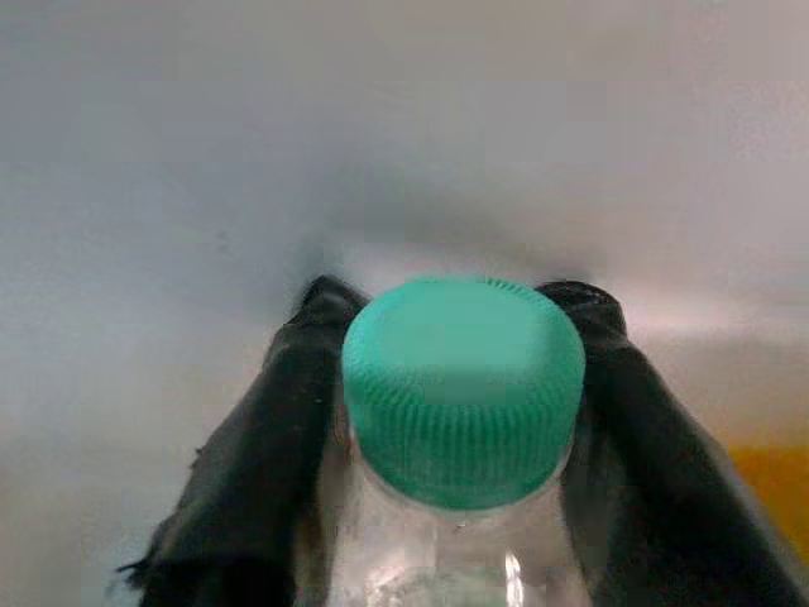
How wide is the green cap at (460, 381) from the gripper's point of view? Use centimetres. Best guess: 3.1cm.
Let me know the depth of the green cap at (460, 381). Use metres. Depth: 0.064m.
